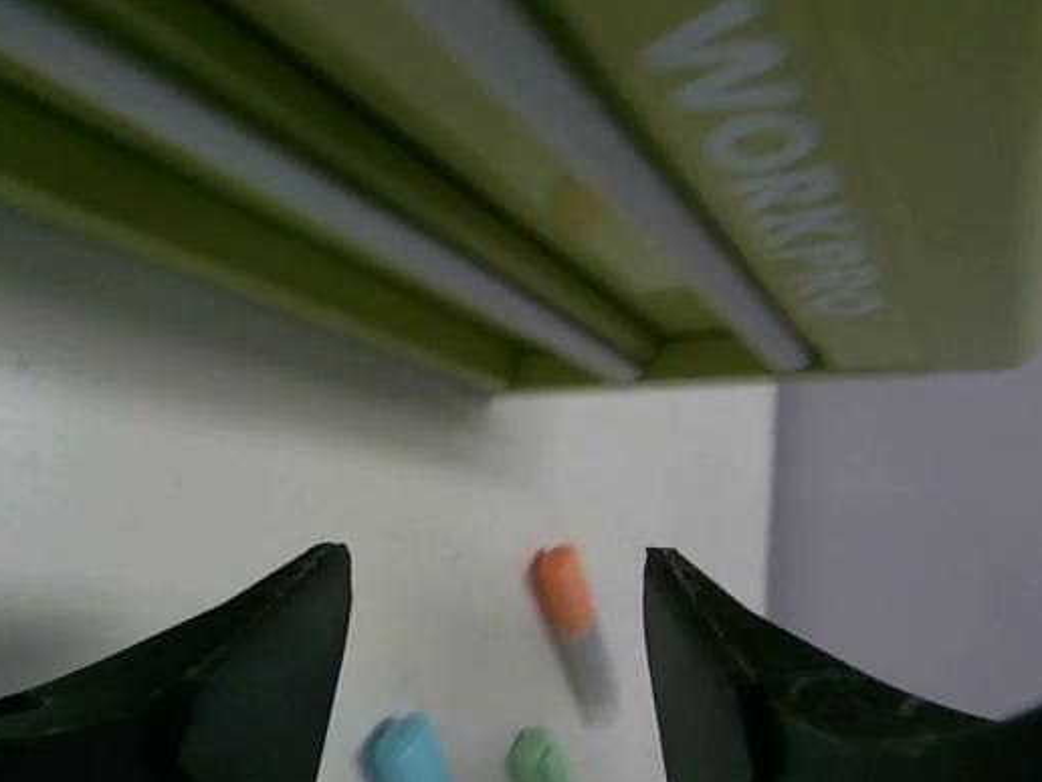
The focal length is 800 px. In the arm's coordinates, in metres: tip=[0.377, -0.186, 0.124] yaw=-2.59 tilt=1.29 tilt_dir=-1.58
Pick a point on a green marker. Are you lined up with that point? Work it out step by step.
Green marker: pixel (534, 760)
Going straight down, the gripper lands at: (126, 551)
Offset right in the picture ≈ 0.196 m
Offset up in the picture ≈ -0.101 m
Picture right, in the arm's axes = (cos(yaw), sin(yaw)) = (cos(-2.59), sin(-2.59)) = (-0.852, -0.524)
Picture up, in the arm's axes = (-sin(yaw), cos(yaw)) = (0.524, -0.852)
Move = offset right · picture right + offset up · picture up = 0.196 · (-0.852, -0.524) + (-0.101) · (0.524, -0.852) = (-0.220, -0.017) m
Target = tip + move = (0.377, -0.186) + (-0.220, -0.017) = (0.157, -0.203) m
Length of the move = √((-0.220)² + (-0.017)²) = 0.221 m
Lined up (within 0.02 m)? 0.221 ≥ 0.02, so no
